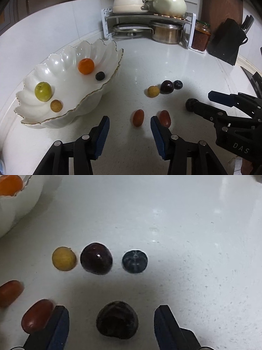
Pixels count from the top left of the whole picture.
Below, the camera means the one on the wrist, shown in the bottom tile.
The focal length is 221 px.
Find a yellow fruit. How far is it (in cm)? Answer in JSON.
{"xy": [64, 258], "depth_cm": 19.5}
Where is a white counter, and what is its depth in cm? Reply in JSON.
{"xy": [215, 205], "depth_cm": 25.5}
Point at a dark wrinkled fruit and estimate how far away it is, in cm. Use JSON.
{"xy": [116, 320], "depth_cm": 14.2}
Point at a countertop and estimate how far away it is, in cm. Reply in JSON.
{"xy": [215, 227], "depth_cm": 22.7}
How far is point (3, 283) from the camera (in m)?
0.199
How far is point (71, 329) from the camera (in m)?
0.161
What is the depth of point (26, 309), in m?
0.176
